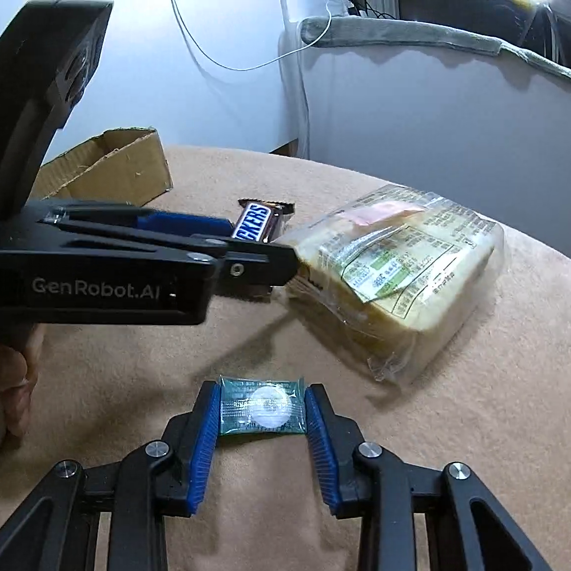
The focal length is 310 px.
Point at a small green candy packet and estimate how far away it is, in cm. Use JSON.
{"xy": [261, 406], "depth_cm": 12.2}
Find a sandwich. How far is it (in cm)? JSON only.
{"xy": [397, 279], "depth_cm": 11.2}
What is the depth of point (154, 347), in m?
0.16
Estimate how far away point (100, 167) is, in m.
0.21
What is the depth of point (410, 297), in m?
0.10
